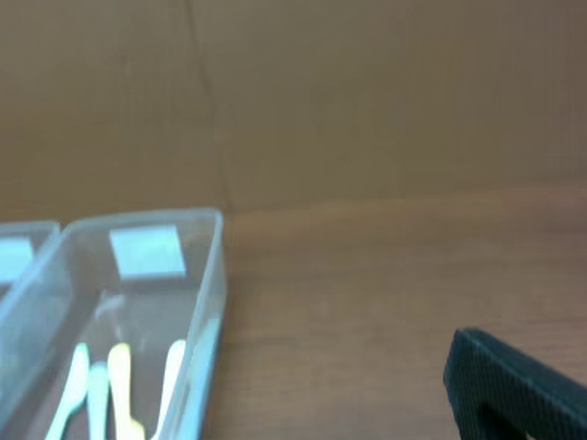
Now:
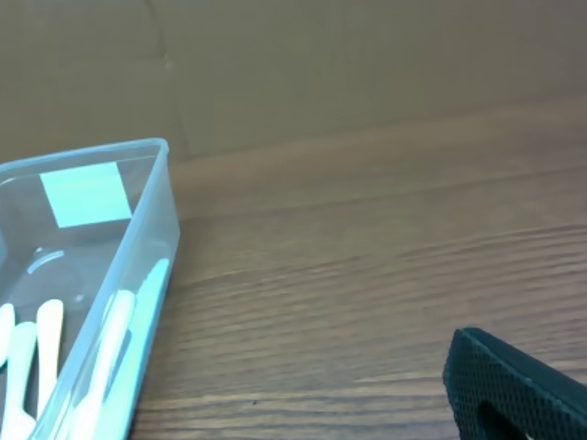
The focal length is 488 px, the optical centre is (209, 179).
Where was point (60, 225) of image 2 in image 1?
[122, 273]
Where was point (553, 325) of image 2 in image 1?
hidden
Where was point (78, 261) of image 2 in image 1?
[139, 308]
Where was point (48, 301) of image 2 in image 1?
[117, 345]
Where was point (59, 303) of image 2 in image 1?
[126, 347]
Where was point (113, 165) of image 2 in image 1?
[172, 227]
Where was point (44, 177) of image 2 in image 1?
[112, 232]
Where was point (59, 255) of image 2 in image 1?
[120, 300]
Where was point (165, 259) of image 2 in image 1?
[216, 319]
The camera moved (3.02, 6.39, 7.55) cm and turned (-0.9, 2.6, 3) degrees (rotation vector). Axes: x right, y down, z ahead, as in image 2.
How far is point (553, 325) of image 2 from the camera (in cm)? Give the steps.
In image 1: hidden, so can't triangulate
Estimated depth ≈ 29.7 cm
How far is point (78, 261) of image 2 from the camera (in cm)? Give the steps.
In image 1: (139, 308)
Lens distortion: small
Corrected for the turn = (139, 308) rotated by (0.9, -2.6, -3) degrees = (123, 305)
Shift in x = 123 − 78 = 45 px
Pixels from centre = 123 − 209 = -86 px
Depth = (focal length × move right − pixels from centre × move ahead) ÷ shift = (488 × 3.02 − (-86) × 7.55) ÷ 45 = (1473.76 − (-649.3)) ÷ 45 = 2123.06 ÷ 45 = 47.2 cm
